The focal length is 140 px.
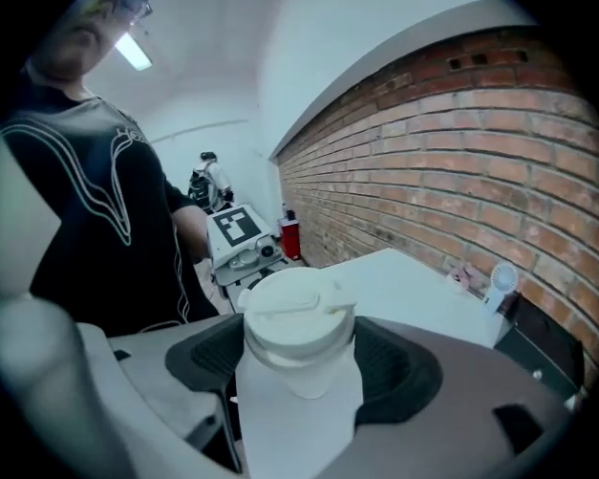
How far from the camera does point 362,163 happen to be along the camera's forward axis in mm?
588

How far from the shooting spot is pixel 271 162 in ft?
6.885

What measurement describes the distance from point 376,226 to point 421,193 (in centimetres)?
24.8

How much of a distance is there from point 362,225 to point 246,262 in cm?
65.4

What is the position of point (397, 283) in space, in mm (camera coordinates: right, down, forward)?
(279, 123, 351)

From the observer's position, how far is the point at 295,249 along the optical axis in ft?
6.108

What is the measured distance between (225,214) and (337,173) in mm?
773

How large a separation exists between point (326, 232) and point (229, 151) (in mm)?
1992

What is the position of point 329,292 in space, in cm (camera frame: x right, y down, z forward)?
(1.8, 3.1, 8.1)

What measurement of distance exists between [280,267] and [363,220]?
0.604 meters

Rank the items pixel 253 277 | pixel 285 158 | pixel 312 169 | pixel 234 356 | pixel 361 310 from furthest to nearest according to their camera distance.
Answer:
1. pixel 285 158
2. pixel 312 169
3. pixel 361 310
4. pixel 253 277
5. pixel 234 356

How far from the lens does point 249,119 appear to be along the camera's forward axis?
5.953 feet

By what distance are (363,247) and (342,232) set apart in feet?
0.652

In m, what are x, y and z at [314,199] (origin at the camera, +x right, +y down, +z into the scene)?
(0.126, -0.331, 1.163)

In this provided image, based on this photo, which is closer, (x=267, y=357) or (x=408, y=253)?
(x=267, y=357)

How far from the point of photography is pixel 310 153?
1025 mm

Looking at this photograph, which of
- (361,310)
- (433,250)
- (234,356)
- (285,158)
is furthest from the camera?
(285,158)

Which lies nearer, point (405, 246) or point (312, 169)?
point (405, 246)

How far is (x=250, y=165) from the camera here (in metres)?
2.069

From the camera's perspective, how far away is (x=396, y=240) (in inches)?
19.94

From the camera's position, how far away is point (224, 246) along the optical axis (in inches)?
6.32

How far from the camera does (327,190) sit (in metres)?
0.950
